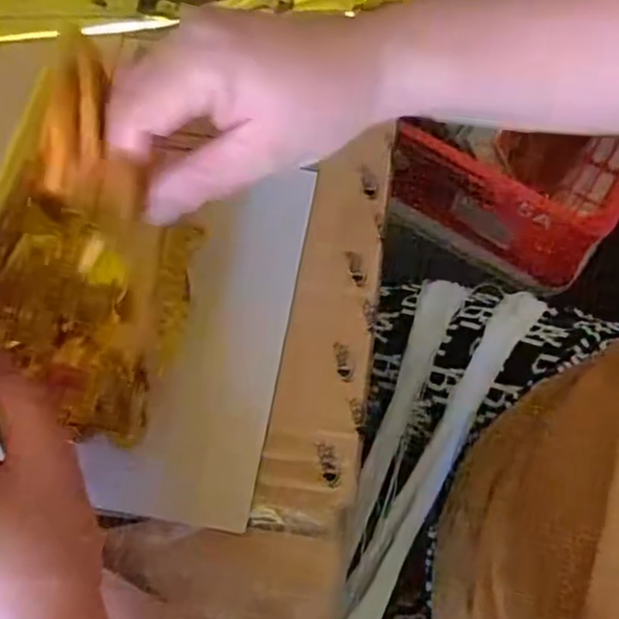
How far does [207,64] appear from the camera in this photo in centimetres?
24.6

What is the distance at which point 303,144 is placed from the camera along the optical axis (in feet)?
0.881

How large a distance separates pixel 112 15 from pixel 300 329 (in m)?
0.228

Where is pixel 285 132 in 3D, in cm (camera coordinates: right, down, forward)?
(-0.9, -7.0, 26.4)

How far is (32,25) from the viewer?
1.350ft

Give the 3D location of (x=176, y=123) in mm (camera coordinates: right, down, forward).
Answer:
(-50, -71, 254)

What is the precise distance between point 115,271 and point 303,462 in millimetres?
125

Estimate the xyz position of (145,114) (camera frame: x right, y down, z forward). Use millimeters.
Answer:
(-61, -74, 252)

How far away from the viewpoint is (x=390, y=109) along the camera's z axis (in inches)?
11.05

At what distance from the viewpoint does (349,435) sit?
32.2 cm

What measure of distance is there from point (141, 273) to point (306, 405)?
102mm

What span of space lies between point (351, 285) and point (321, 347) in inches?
1.45

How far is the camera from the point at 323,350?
0.333m

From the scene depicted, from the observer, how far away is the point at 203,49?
0.244 metres

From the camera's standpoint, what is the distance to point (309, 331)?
0.334 meters

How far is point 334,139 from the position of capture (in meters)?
0.273
